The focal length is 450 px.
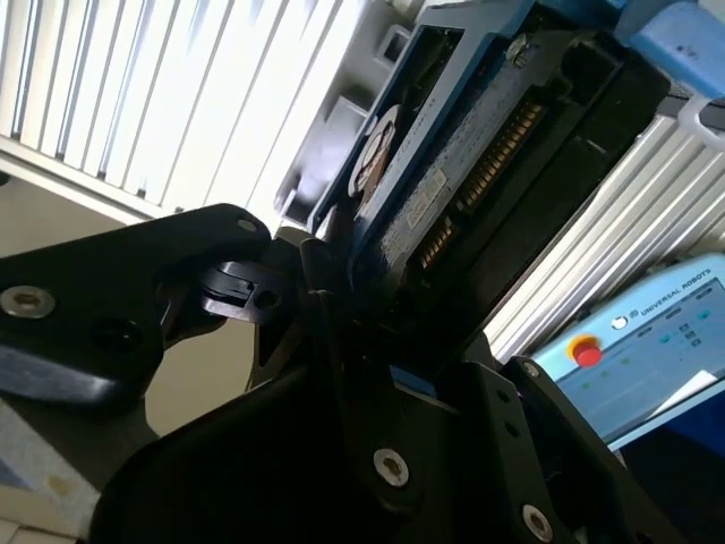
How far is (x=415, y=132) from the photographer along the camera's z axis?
0.395ft

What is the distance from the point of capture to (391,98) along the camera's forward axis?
16.4 centimetres

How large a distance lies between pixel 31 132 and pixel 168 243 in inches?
17.97

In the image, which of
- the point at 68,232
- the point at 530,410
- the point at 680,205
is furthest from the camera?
the point at 68,232

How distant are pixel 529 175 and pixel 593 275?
1.618ft

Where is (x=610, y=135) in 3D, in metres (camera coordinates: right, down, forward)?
(0.045, -0.025, 0.080)

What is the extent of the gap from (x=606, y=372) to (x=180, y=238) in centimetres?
57.7

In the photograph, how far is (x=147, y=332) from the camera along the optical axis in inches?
2.66

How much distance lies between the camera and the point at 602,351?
1.721 ft

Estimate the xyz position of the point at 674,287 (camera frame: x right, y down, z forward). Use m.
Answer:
(0.341, 0.012, 0.485)

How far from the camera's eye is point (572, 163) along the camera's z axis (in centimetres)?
8.3

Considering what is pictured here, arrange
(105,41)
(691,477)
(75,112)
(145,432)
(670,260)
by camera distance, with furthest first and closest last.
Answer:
1. (691,477)
2. (670,260)
3. (75,112)
4. (105,41)
5. (145,432)

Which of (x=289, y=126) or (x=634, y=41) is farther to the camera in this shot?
(x=289, y=126)

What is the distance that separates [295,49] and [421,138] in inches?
13.15

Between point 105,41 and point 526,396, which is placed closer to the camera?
point 526,396

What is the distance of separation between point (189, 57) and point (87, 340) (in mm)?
406

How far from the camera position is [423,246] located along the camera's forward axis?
0.328ft

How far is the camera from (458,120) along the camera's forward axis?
105mm

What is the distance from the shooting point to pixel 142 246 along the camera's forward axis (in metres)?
0.082

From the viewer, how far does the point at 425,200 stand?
4.13 inches

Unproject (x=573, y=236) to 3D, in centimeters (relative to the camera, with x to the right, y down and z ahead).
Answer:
(23.3, -4.4, 49.2)

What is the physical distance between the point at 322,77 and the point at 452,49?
304 millimetres

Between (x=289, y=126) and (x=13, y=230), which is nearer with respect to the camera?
(x=289, y=126)
